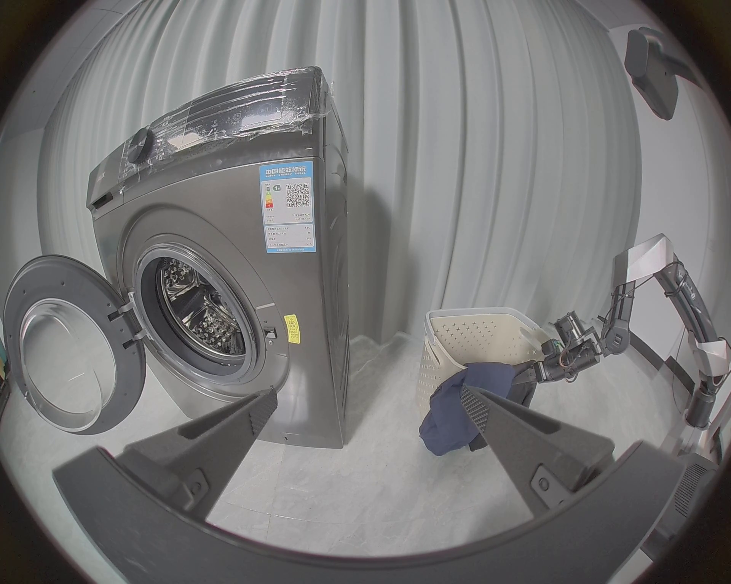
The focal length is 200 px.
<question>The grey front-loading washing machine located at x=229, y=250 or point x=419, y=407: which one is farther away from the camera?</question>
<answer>Point x=419, y=407</answer>
